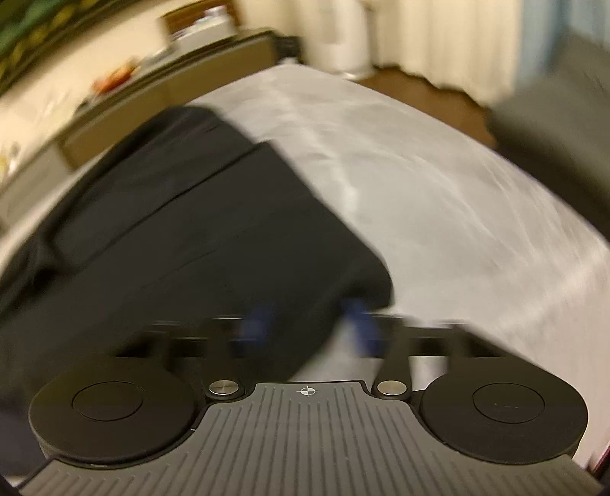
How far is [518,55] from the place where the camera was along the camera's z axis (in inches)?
31.29

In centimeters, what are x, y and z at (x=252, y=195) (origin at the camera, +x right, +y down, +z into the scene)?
(-4.7, -4.0, 22.5)

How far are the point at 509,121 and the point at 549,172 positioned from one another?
0.145m

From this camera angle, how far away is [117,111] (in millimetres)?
991

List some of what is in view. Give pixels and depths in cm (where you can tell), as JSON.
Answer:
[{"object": "dark sofa", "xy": [552, 133]}, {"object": "trousers", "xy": [190, 228], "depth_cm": 21.2}]

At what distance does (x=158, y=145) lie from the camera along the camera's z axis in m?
0.337

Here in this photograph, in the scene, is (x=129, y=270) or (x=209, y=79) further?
(x=209, y=79)

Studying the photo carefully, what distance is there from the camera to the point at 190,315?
0.164 meters

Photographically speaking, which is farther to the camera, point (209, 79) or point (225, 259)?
point (209, 79)

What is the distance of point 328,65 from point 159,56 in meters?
0.962

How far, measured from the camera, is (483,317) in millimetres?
153

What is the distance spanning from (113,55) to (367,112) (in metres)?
1.621

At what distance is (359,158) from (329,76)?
0.254 meters

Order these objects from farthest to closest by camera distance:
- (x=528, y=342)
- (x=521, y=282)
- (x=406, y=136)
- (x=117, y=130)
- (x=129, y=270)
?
(x=117, y=130) > (x=406, y=136) > (x=129, y=270) > (x=521, y=282) > (x=528, y=342)

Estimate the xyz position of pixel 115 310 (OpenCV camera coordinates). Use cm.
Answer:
(-14.6, 4.8, 17.3)

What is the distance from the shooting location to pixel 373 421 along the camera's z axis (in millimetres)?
49

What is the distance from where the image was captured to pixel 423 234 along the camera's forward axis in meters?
0.199

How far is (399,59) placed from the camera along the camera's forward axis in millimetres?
1448
